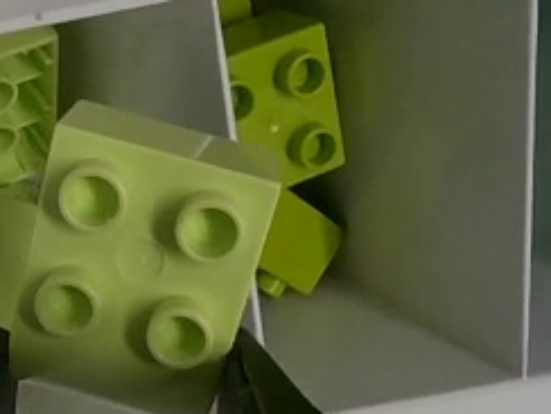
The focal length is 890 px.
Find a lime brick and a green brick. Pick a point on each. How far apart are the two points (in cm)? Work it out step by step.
Lime brick: at (301, 245), depth ≈ 21.8 cm
Green brick: at (281, 75), depth ≈ 17.3 cm
Offset in the image plane ≈ 3.5 cm
Depth offset = 21.8 − 17.3 = 4.5 cm
Total distance = √(offset in the image plane² + depth offset²) = √(3.5² + 4.5²) = 5.7 cm
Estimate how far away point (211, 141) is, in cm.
13.6
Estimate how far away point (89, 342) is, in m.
0.136
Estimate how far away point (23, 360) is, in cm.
13.9
